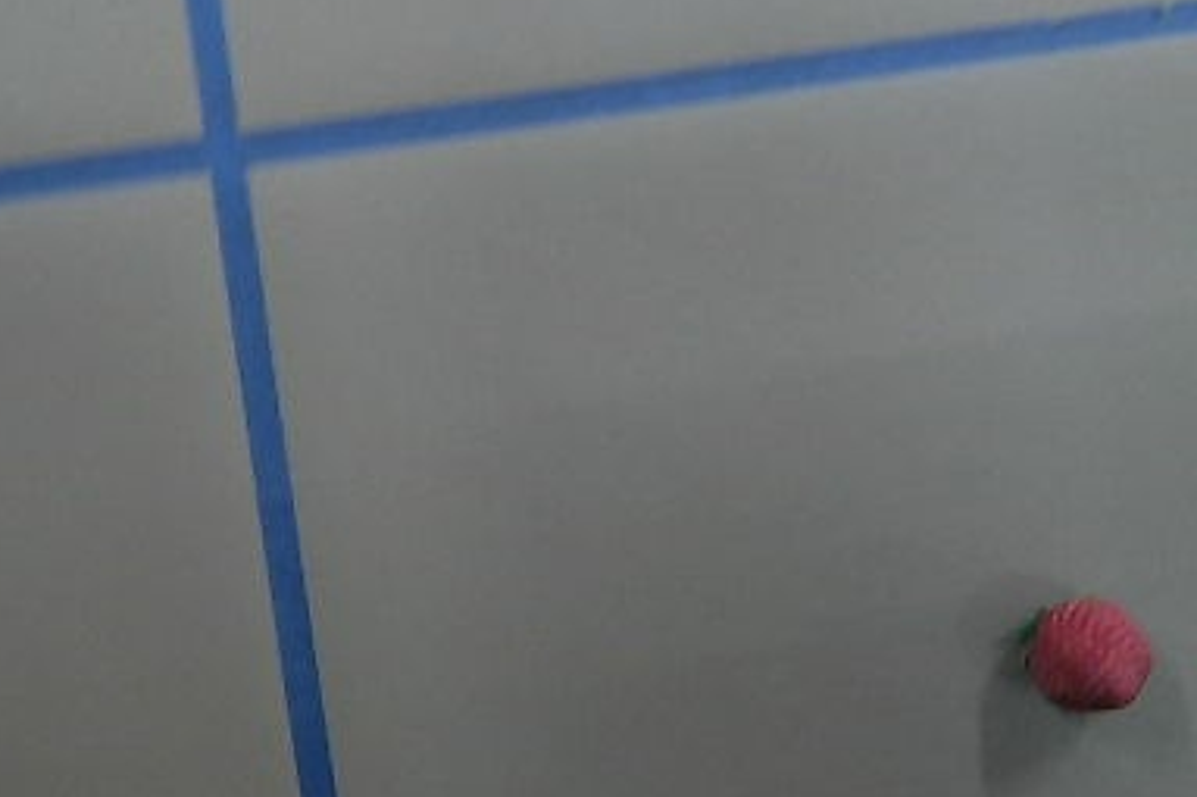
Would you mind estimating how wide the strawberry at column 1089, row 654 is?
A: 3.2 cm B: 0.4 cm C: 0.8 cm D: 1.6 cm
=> A
